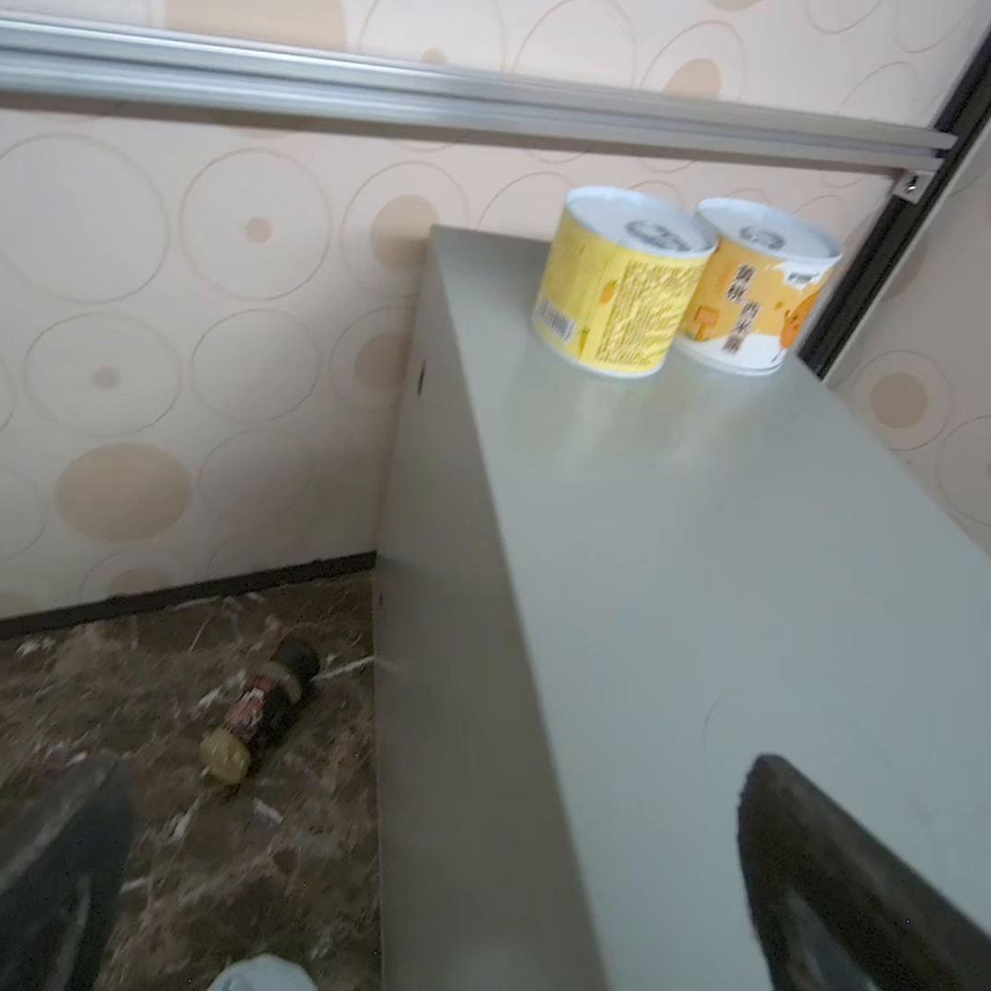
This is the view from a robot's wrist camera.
- Move the jaws to point at the can lid at (633, 218): how far each way? Round it.
- 10 centimetres to the right, 5 centimetres up.
- How far ahead along the tool axis is the can lid at (633, 218) from the TCP? Round it.
- 25 centimetres.
